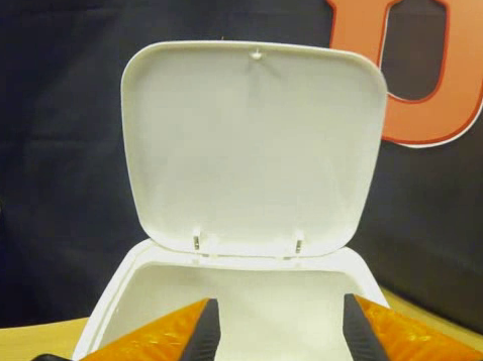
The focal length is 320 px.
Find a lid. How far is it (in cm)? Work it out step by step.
Location: (252, 114)
Edges: (124, 143), (377, 155)
Size in the image = √((377 - 124)² + (155 - 143)²) = 253 px
Physical size ≈ 19.0 cm
Distance = focal length × physical size / size in the image = 320 × 19.0 / 253 = 24.0 cm
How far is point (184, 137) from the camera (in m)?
0.225
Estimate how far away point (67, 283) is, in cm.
83.0
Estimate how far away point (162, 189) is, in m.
0.242
